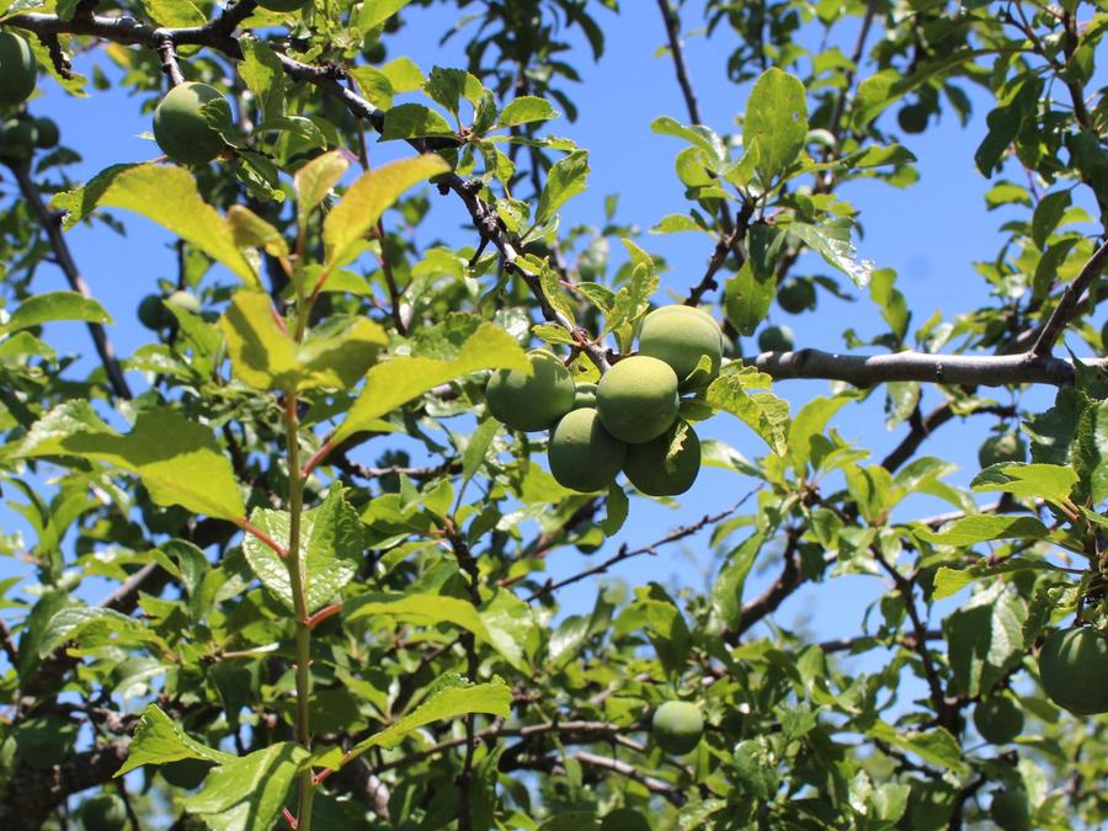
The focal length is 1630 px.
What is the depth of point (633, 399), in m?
0.622
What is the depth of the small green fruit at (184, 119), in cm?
74.3
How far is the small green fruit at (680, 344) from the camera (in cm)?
65.2
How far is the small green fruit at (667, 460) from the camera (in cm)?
65.9
